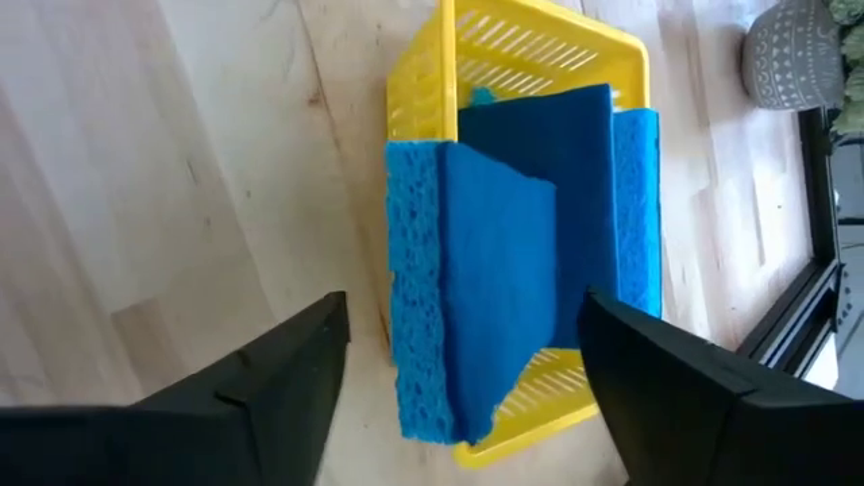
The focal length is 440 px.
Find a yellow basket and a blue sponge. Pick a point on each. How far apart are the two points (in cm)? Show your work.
Yellow basket: pixel (523, 47), depth: about 18.2 cm
Blue sponge: pixel (469, 209), depth: about 11.8 cm
Offset in the image plane: about 7.7 cm
Depth offset = 18.2 - 11.8 = 6.4 cm
Straight-line distance = sqrt(offset in the image plane^2 + depth offset^2) = sqrt(7.7^2 + 6.4^2) = 10.0 cm
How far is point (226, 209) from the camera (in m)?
0.152
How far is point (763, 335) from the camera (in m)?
0.404
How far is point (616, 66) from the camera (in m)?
0.197
